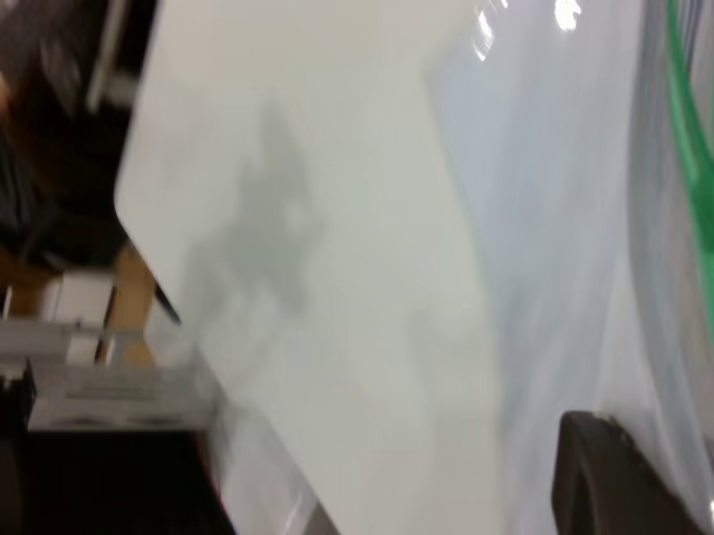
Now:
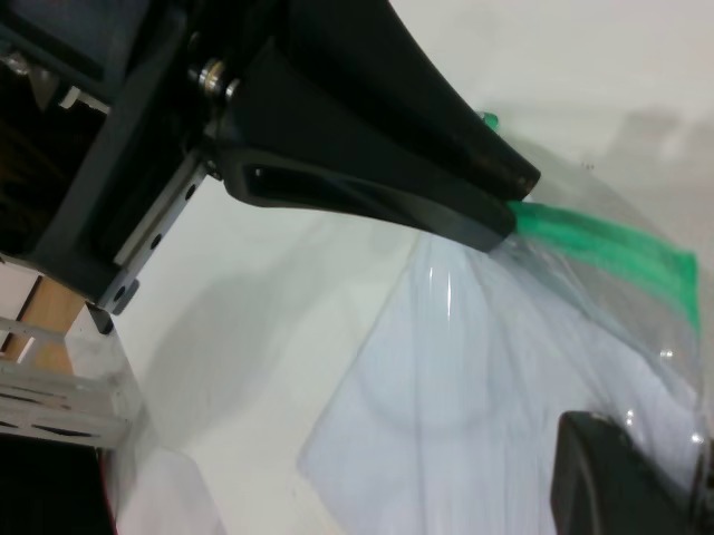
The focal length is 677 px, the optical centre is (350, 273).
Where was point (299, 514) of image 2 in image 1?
[361, 447]
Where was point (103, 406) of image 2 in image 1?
[188, 391]
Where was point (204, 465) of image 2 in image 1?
[270, 419]
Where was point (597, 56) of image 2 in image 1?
out of view
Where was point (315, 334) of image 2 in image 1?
[347, 277]
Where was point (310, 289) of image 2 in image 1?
[336, 234]
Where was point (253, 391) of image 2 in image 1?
[301, 342]
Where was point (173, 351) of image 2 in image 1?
[225, 320]
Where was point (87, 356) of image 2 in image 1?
[166, 348]
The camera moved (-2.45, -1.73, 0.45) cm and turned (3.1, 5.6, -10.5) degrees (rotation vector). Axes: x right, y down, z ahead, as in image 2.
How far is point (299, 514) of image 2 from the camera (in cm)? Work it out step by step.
In image 1: (361, 447)
Lens distortion: small
Without the rotation = (361, 447) rotated by (-3.1, -5.6, 10.5) degrees = (259, 480)
Shift in x = 259 - 299 = -40 px
Pixels from centre = 259 - 350 = -91 px
Depth = (focal length * move right - pixels from centre * move ahead) / shift = (677 * (-2.45) - (-91) * 0.45) / (-40) = (-1658.65 - (-40.95)) / (-40) = -1617.7 / (-40) = 40.4 cm
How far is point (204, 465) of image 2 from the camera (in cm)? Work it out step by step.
In image 1: (270, 419)
Lens distortion: small
Without the rotation = (270, 419) rotated by (-3.1, -5.6, 10.5) degrees = (171, 437)
Shift in x = 171 - 204 = -33 px
Pixels from centre = 171 - 350 = -179 px
Depth = (focal length * move right - pixels from centre * move ahead) / shift = (677 * (-2.45) - (-179) * 0.45) / (-33) = (-1658.65 - (-80.55)) / (-33) = -1578.1 / (-33) = 47.8 cm
